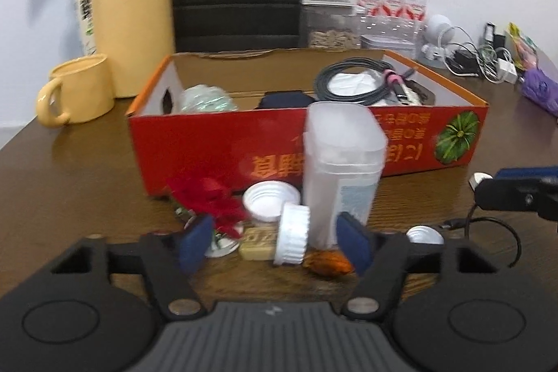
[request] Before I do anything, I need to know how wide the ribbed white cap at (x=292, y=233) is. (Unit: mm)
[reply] 17 millimetres
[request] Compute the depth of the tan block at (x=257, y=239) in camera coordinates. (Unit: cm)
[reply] 18.8 centimetres
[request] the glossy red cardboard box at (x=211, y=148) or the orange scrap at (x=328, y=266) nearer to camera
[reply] the orange scrap
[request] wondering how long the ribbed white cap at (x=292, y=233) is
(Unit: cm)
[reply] 3.6 centimetres
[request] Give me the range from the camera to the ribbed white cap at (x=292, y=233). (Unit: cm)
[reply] 16.7 centimetres
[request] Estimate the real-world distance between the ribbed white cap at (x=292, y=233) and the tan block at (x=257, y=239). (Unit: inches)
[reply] 1.2 inches
